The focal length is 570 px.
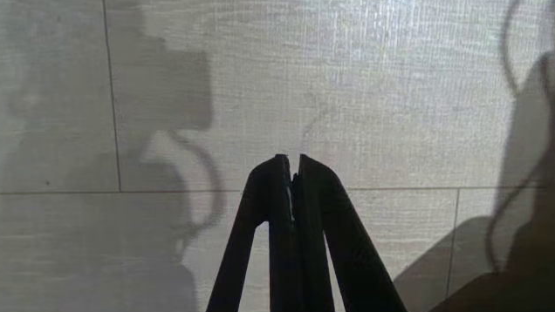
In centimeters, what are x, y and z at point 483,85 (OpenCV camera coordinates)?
(16.1, -5.5, 46.2)

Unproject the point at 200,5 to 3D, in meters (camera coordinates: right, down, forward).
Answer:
(-0.059, -0.114, 0.436)

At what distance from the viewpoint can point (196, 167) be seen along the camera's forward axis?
469 millimetres

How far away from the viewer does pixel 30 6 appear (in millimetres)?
430

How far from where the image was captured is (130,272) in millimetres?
490

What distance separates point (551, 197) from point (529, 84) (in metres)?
0.100

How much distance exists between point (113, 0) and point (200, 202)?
0.174 m

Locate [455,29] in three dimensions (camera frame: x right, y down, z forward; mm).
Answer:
(136, -96, 450)

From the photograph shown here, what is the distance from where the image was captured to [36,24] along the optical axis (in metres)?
0.433

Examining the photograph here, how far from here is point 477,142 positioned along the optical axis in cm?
47.4

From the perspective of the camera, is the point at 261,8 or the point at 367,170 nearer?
the point at 261,8

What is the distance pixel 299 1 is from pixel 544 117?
0.715 ft

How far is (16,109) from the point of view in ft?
1.473

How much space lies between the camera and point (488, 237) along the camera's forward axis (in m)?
0.497

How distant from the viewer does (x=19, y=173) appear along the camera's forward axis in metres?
0.463

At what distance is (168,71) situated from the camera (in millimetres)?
447

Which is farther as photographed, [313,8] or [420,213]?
[420,213]

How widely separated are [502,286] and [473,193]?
0.314 feet

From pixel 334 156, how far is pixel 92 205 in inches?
8.21

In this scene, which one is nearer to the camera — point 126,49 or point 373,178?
point 126,49

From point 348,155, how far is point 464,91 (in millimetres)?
103
